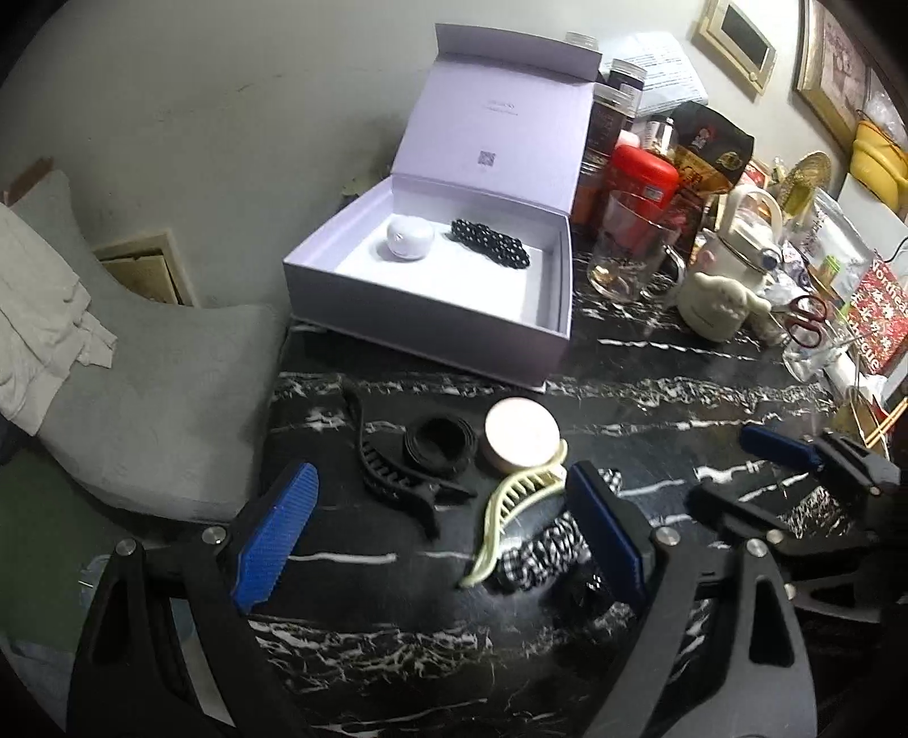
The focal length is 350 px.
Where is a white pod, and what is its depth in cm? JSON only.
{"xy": [411, 240], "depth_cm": 33.6}
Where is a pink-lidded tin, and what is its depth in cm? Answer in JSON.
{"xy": [521, 431], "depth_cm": 21.8}
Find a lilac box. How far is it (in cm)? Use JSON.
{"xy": [430, 323], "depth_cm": 25.0}
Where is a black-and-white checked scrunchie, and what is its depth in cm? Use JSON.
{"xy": [543, 553], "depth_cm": 15.8}
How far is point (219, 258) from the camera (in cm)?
64.7
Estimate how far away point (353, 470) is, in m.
0.210
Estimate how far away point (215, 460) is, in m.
0.465
